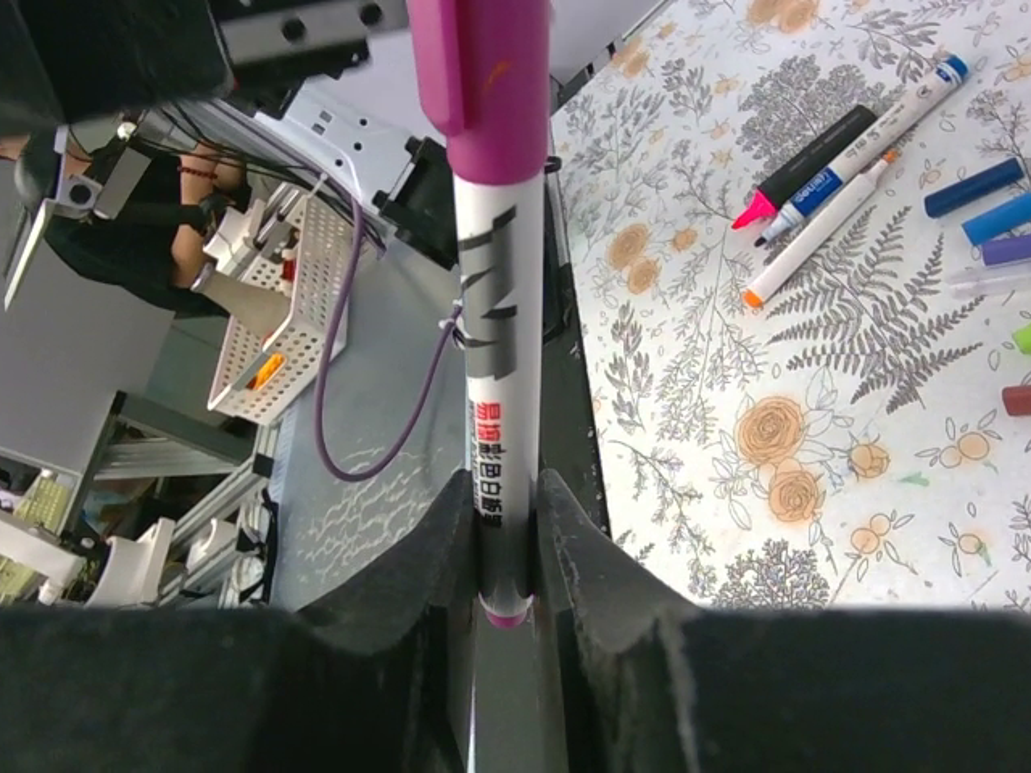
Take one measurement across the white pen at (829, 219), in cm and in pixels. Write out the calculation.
Actual size ≈ 11.4 cm
Opposite edges: (748, 303), (896, 151)
Apparent size = √((896 − 748)² + (303 − 151)²) = 212 px
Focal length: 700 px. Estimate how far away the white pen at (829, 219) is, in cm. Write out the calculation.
Depth = focal length × actual size / apparent size = 700 × 11.4 / 212 = 37.6 cm
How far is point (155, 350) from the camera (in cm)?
241.4
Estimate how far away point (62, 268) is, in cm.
225.6
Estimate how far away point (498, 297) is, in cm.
9.1
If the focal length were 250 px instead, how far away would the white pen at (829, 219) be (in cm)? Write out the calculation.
Depth = focal length × actual size / apparent size = 250 × 11.4 / 212 = 13.4 cm
